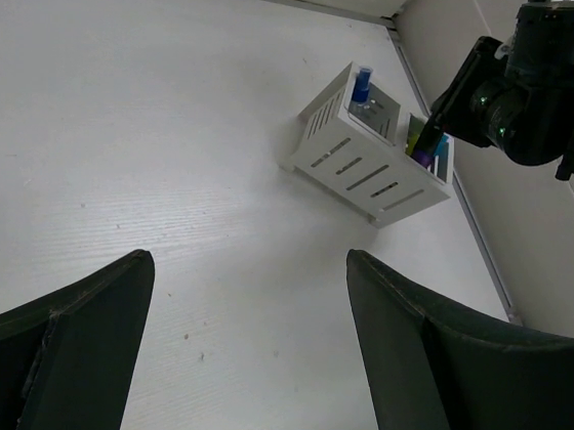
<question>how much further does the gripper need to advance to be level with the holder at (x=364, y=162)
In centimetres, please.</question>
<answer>Depth-wise, along the approach, the holder at (x=364, y=162) lies in front of the fingers by 28.2 cm.</answer>
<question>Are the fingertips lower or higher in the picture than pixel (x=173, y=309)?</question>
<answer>The fingertips are higher in the picture.</answer>
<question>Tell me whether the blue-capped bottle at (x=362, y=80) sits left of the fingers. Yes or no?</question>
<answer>No</answer>
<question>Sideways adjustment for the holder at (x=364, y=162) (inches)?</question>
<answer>The side-to-side move that centers the gripper on the holder at (x=364, y=162) is 5.2 in to the right.</answer>
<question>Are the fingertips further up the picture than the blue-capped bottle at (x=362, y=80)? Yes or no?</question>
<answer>No.</answer>
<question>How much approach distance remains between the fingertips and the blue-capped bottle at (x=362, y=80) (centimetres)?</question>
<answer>Ignoring sideways offset, the blue-capped bottle at (x=362, y=80) is ahead of the fingertips along the approach axis by 35.6 cm.</answer>
